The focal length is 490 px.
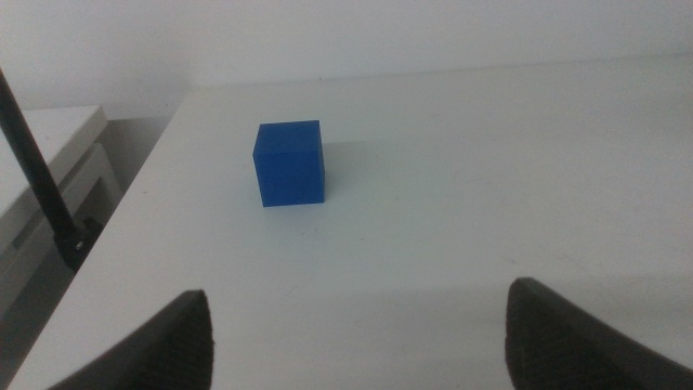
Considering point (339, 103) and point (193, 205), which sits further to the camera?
point (339, 103)

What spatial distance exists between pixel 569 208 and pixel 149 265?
1.010ft

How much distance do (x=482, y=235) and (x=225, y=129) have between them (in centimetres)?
30.5

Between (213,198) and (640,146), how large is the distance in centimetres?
37.3

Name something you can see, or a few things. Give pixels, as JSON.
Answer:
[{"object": "low white-grey ledge", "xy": [54, 163]}]

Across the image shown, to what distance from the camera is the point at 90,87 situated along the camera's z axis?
1.995ft

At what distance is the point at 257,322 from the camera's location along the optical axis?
11.71 inches

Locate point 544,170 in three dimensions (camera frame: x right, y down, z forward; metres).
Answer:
(0.167, -0.021, 0.414)

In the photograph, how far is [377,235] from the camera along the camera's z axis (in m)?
0.36

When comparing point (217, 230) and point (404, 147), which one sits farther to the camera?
point (404, 147)

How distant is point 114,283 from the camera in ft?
1.10

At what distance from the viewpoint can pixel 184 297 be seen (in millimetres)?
112

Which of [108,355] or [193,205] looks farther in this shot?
[193,205]

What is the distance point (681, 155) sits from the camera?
0.41 m

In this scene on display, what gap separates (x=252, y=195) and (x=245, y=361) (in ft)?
0.55

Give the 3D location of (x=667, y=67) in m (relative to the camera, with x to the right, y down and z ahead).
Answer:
(0.377, -0.150, 0.576)

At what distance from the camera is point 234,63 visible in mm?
595

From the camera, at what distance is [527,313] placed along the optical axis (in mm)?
104
